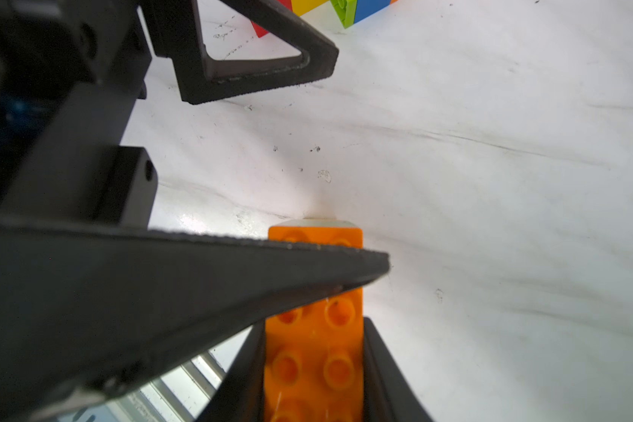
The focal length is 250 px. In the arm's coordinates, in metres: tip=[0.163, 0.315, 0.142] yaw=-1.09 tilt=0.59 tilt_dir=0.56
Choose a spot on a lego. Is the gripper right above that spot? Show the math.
Lego: pixel (314, 336)
Going straight down, the gripper lands at: (314, 337)
Error right in the picture ≈ 0.001 m
Error up in the picture ≈ 0.007 m
Picture right, in the arm's axes = (cos(yaw), sin(yaw)) = (cos(-1.09), sin(-1.09)) = (0.462, -0.887)
Picture up, in the arm's axes = (-sin(yaw), cos(yaw)) = (0.887, 0.462)
Move = error right · picture right + error up · picture up = 0.001 · (0.462, -0.887) + 0.007 · (0.887, 0.462) = (0.007, 0.002) m
New position = tip + move = (0.163, 0.315) + (0.007, 0.002) = (0.170, 0.317) m
Length of the move = √(0.007² + 0.002²) = 0.007 m
Lined up (within 0.02 m)? 0.007 < 0.02, so yes
